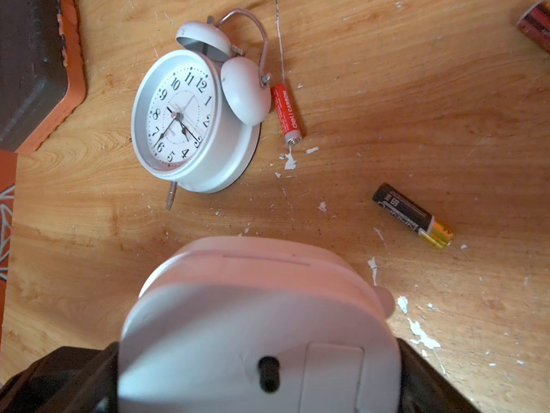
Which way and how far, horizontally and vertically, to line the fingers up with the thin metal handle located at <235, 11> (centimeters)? 2.5 cm to the left and 12.2 cm up.
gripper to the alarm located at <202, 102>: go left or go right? Left.
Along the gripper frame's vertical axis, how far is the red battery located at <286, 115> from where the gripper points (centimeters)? 4.7 cm up.
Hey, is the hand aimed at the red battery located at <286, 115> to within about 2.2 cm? No.
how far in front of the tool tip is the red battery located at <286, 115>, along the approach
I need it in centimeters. 16.1 cm.
